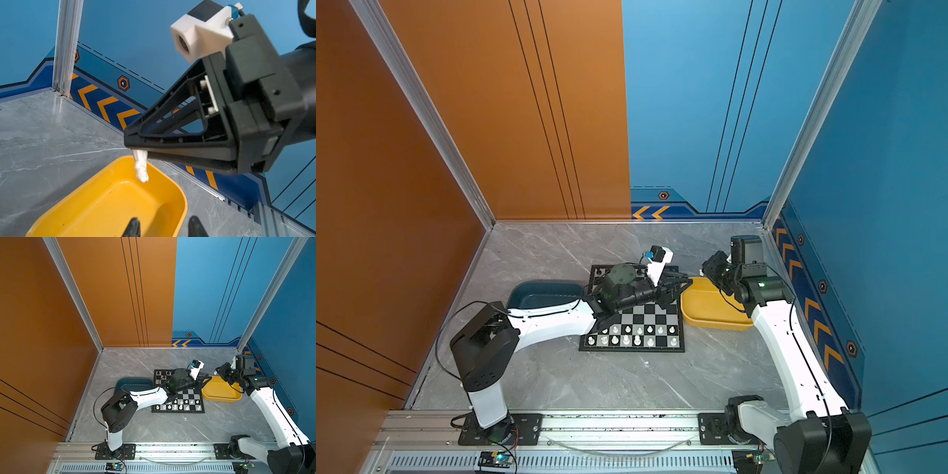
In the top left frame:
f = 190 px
Straight-line range from the fingertips to the yellow tray at [49, 231]: 25 centimeters.
